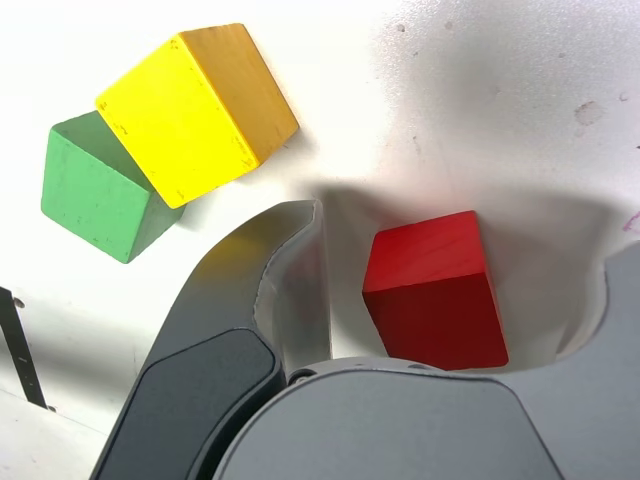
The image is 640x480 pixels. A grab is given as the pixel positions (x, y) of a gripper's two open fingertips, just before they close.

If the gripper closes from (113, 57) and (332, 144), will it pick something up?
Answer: Yes

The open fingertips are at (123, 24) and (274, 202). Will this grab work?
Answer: Yes

